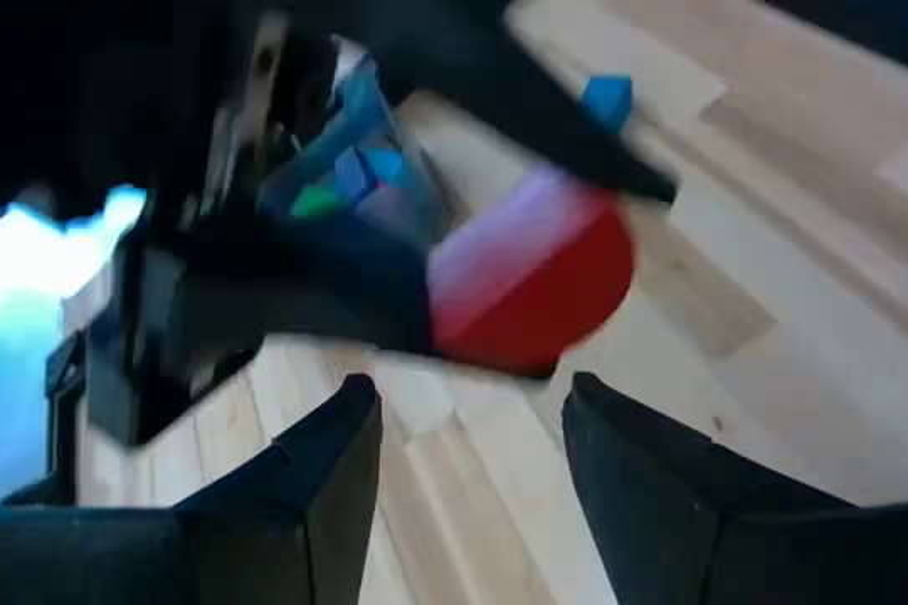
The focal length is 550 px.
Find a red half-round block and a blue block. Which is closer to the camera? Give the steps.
Red half-round block: at (528, 278), depth ≈ 9.4 cm
Blue block: at (607, 93), depth ≈ 36.7 cm
Depths: 9.4 < 36.7
Answer: red half-round block
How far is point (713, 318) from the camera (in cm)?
29.5
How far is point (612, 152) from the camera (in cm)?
8.4
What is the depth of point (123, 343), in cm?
11.9
